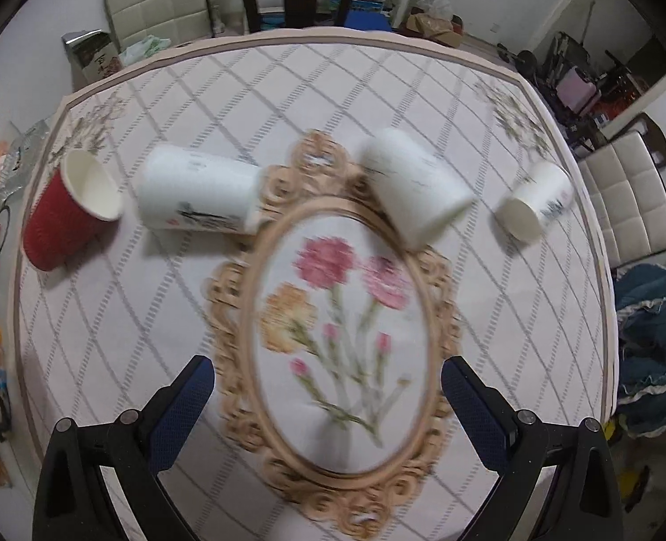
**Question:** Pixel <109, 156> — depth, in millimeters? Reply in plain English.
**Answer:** The camera sees pixel <109, 156> at a depth of 221 mm.

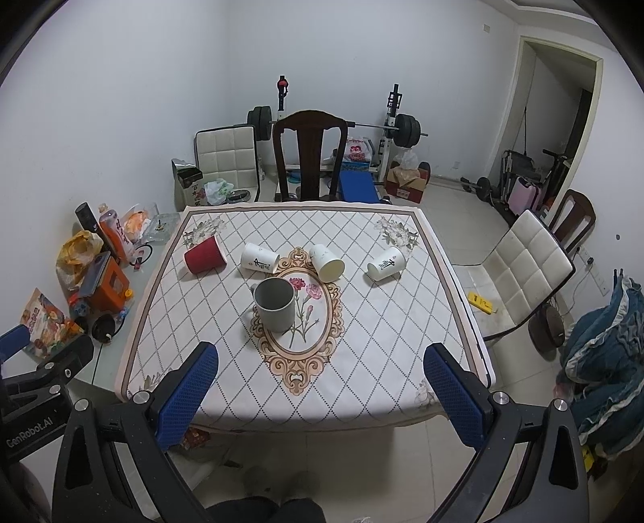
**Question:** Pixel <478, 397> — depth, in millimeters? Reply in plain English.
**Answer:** The camera sees pixel <478, 397> at a depth of 71 mm.

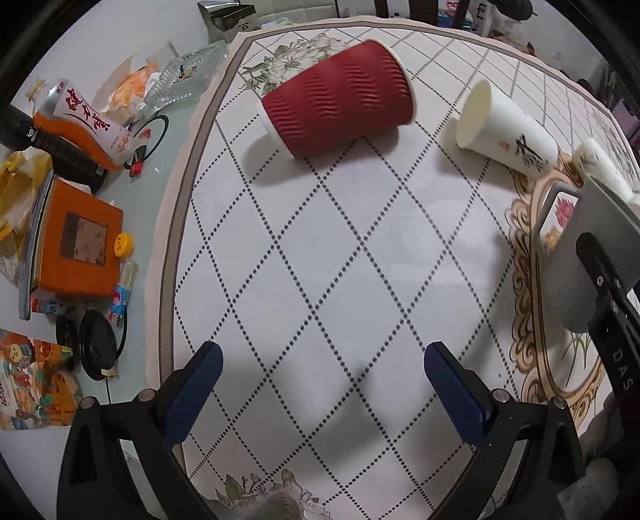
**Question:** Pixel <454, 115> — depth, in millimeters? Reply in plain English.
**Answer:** The camera sees pixel <454, 115> at a depth of 193 mm.

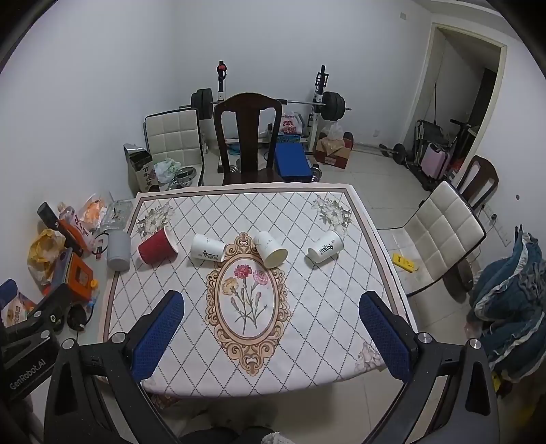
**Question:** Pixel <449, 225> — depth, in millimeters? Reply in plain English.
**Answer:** The camera sees pixel <449, 225> at a depth of 808 mm.

